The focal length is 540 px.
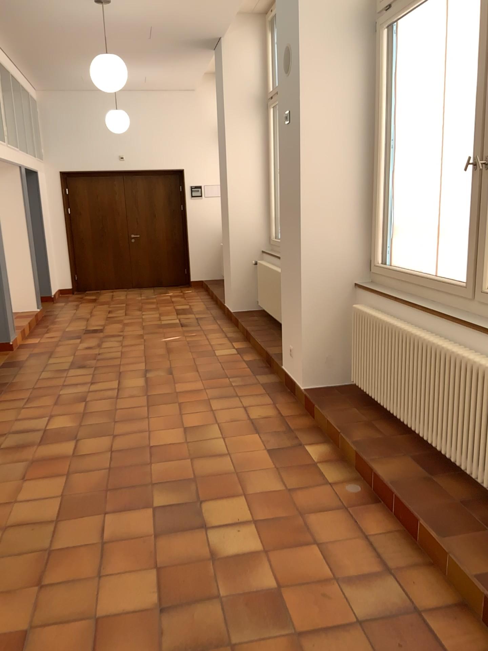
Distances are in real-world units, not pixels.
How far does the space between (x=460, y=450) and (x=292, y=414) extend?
1549 mm

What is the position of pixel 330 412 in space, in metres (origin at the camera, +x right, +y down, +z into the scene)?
(0.63, 0.67, 3.91)

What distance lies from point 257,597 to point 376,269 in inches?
101

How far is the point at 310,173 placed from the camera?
13.2ft

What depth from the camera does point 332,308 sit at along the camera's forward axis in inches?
166

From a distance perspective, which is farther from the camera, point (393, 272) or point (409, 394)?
point (393, 272)

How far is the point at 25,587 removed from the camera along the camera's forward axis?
7.58ft

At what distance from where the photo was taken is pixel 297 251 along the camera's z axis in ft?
14.0

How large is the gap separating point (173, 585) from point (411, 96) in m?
3.58

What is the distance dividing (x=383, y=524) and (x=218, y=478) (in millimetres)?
972

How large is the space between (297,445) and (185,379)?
1.68 meters

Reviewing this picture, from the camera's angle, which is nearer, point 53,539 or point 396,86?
point 53,539

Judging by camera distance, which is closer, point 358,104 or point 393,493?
point 393,493

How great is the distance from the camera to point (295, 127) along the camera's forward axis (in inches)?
160

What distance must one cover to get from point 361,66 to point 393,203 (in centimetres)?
101

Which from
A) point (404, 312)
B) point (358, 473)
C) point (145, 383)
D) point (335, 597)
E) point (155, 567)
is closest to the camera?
point (335, 597)

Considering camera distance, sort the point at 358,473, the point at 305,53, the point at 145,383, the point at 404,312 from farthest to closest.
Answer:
the point at 145,383 > the point at 305,53 > the point at 404,312 > the point at 358,473

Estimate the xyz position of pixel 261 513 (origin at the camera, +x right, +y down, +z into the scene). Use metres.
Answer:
(0.10, 1.00, 2.79)

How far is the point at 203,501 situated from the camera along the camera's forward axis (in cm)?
292

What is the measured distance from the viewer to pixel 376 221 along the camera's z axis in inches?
162

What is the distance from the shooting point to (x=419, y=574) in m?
2.32

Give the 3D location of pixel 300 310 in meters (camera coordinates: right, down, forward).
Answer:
(0.45, -0.06, 4.30)

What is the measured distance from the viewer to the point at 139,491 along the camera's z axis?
304 centimetres
